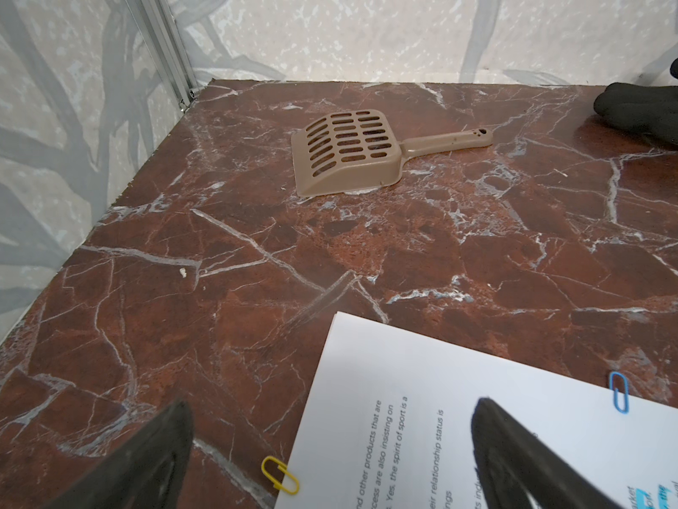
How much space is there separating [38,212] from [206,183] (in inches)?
6.02

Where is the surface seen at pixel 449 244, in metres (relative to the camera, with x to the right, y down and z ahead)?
(0.082, -0.007, 0.216)

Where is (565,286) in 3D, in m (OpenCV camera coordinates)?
(0.150, 0.020, 0.194)

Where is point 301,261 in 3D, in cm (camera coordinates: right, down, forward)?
(-2.8, 0.4, 21.0)

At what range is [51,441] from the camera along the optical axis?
14.7 cm

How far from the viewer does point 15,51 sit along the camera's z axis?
226 mm

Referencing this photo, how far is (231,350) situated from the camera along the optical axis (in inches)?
6.82

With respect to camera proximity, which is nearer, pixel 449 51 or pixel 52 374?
pixel 52 374

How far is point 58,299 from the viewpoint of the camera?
196 millimetres

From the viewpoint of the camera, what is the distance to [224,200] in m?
0.249

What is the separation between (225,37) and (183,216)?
267 millimetres

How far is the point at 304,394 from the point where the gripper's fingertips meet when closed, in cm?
6.9

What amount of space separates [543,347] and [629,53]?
0.381 m

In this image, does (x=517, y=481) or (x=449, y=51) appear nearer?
(x=517, y=481)

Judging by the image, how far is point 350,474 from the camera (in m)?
0.138

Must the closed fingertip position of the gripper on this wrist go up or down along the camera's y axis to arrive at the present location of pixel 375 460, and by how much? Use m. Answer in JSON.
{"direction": "down", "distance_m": 0.045}

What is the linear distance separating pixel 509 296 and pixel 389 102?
246 mm

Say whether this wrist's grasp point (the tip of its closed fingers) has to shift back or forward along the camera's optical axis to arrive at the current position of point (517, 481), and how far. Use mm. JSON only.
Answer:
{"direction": "back", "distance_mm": 22}

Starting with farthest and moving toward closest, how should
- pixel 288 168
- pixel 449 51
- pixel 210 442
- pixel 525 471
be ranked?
1. pixel 449 51
2. pixel 288 168
3. pixel 210 442
4. pixel 525 471

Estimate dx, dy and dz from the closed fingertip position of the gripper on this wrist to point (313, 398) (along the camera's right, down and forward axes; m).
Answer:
(-0.011, 0.024, 0.062)

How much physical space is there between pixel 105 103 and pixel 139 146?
0.185ft

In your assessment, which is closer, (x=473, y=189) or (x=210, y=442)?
(x=210, y=442)

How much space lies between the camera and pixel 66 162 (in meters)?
0.271

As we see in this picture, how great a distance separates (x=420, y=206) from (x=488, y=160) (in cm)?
9.1

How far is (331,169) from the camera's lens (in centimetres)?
24.1

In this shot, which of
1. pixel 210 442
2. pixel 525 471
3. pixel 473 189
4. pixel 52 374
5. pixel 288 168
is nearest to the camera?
pixel 525 471

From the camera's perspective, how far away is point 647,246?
211 millimetres
